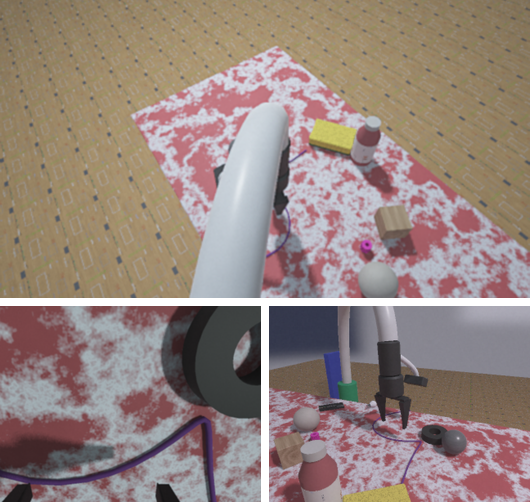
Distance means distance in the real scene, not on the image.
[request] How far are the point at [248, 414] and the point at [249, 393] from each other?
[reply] 1.2 cm
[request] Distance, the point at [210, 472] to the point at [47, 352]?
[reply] 13.6 cm
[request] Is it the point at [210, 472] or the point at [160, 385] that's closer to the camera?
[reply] the point at [160, 385]
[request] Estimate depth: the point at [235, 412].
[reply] 12.4 cm
